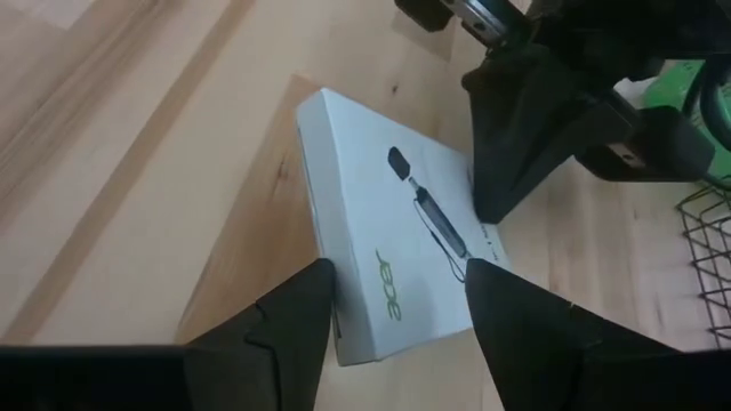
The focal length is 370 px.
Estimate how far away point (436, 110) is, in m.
0.239
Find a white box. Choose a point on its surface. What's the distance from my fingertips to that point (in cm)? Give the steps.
Where the fingertips would meet: at (402, 269), depth: about 10.9 cm
White box: at (400, 289), depth: about 11.3 cm
Forward = object depth - fingertip depth = 11.3 - 10.9 = 0.4 cm
Right of the fingertips: about 0.0 cm
Down from the fingertips: about 0.7 cm
Total distance = sqrt(forward^2 + right^2 + down^2) = sqrt(0.4^2 + 0.0^2 + 0.7^2) = 0.8 cm
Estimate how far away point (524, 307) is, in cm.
7.4
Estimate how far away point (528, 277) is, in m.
0.221
